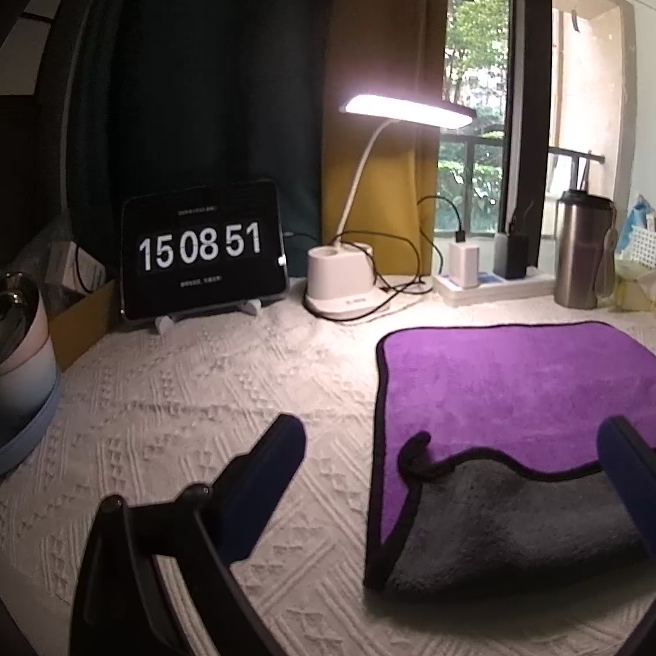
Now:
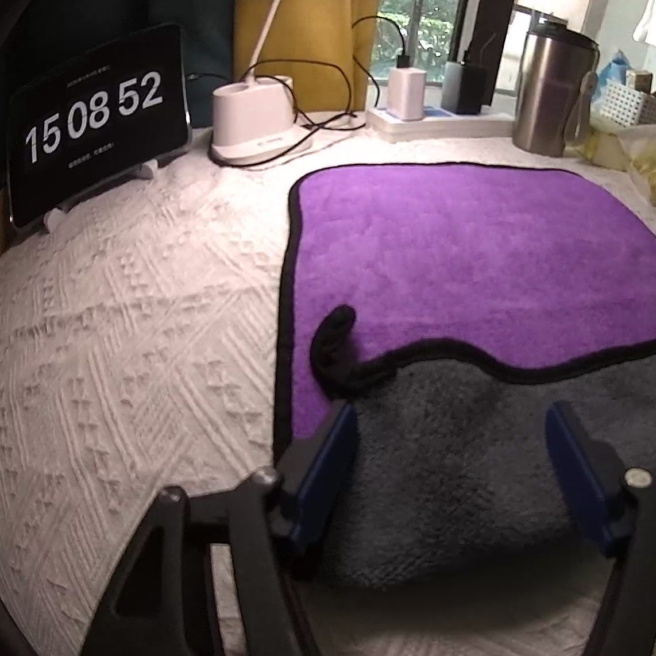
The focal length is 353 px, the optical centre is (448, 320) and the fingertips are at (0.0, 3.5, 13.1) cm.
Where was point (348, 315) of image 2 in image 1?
[426, 437]
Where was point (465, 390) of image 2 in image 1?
[496, 476]
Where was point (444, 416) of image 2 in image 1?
[482, 488]
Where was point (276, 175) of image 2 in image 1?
[363, 331]
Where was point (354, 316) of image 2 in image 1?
[429, 438]
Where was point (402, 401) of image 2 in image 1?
[457, 483]
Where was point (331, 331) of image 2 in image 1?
[413, 445]
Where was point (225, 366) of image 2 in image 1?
[334, 462]
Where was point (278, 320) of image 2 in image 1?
[374, 438]
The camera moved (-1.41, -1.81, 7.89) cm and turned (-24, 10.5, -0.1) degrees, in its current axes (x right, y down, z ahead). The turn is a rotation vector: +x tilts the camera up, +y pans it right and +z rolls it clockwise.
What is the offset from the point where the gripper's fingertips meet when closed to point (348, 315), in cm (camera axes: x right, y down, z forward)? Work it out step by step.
Match in image 1: (426, 437)
Lens distortion: too large to triangulate
Depth: about 15.2 cm
Right of the camera = (x - centre x) * depth / focal length = (348 - 448) * 15.2 / 353 = -4.3 cm
Down from the camera = (y - centre y) * depth / focal length = (315 - 320) * 15.2 / 353 = -0.2 cm
Offset = (right, down, depth) - fingertips = (-4.3, -0.2, 15.2) - (0.0, 3.5, 13.1) = (-4.3, -3.7, 2.1) cm
If I closed now, would that point be between the fingertips? no
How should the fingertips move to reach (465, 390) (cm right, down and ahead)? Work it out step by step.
Match in image 1: (496, 476)
Lens distortion: too large to triangulate
Depth: about 11.4 cm
Right of the camera = (x - centre x) * depth / focal length = (465 - 448) * 11.4 / 353 = 0.5 cm
Down from the camera = (y - centre y) * depth / focal length = (390 - 320) * 11.4 / 353 = 2.3 cm
Offset = (right, down, depth) - fingertips = (0.5, 2.3, 11.4) - (0.0, 3.5, 13.1) = (0.5, -1.2, -1.7) cm
If I closed now, would that point be between the fingertips? maybe
